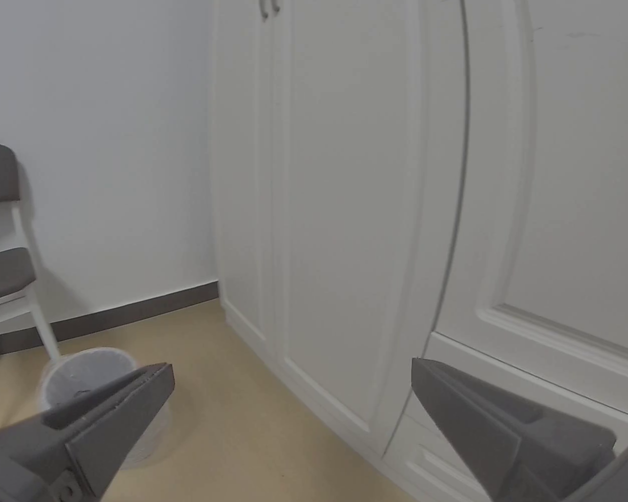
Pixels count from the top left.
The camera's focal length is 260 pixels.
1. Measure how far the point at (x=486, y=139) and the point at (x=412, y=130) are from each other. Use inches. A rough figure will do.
~4 inches
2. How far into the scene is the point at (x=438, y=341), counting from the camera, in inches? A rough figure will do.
~13 inches
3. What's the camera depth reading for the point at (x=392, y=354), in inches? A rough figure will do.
~16 inches
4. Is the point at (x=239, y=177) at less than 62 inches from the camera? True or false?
true
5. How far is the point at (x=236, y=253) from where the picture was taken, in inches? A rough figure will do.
~31 inches
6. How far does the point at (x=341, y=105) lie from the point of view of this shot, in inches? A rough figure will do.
~15 inches
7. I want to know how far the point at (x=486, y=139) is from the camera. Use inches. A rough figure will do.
~10 inches
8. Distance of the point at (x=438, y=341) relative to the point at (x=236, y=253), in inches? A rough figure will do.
~25 inches
